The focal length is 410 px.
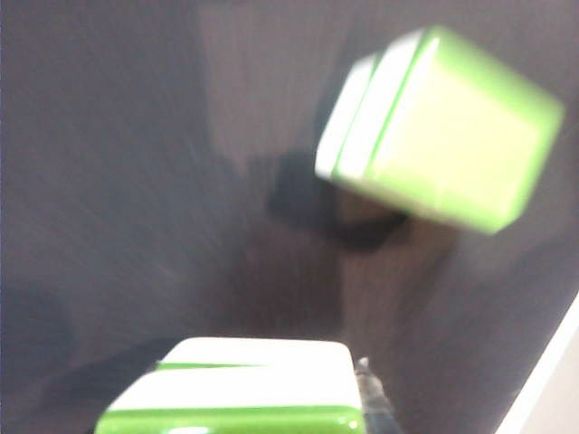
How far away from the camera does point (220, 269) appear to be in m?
0.131

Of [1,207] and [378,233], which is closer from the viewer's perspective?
[1,207]

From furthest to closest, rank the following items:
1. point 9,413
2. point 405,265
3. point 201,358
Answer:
point 405,265, point 9,413, point 201,358

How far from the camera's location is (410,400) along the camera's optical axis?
16.4 cm

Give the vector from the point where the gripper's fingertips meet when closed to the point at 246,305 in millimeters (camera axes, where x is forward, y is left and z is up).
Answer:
(41, 7, 9)

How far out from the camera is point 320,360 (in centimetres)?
9.1

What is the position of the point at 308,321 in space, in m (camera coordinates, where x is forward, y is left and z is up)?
(0.144, -0.004, -0.036)

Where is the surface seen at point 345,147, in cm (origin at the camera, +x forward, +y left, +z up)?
(11.3, -1.3, 1.9)

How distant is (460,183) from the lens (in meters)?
0.102

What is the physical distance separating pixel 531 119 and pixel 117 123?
0.367 ft

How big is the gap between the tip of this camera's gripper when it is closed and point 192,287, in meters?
0.045

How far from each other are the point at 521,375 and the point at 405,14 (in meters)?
0.158

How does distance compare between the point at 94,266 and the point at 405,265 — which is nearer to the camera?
the point at 94,266

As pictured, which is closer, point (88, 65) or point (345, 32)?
point (88, 65)

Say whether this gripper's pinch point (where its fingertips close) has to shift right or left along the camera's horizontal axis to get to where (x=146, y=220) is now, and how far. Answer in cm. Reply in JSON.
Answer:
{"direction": "left", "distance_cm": 3.6}

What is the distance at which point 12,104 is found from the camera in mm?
108

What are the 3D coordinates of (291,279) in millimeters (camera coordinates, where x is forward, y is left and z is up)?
(139, 2, -21)

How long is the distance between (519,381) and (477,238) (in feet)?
0.239

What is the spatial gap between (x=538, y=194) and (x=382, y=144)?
10.6 cm

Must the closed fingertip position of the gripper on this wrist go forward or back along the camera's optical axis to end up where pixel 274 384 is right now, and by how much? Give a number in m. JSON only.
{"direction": "back", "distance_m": 0.020}

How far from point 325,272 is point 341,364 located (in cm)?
5.5

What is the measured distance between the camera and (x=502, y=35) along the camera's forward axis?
152 mm

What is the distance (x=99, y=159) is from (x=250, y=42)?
5.6cm

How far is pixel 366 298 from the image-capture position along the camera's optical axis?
0.150m

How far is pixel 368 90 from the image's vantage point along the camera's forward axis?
11.2 centimetres

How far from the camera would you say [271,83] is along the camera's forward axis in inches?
5.05

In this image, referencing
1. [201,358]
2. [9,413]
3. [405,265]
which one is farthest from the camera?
[405,265]
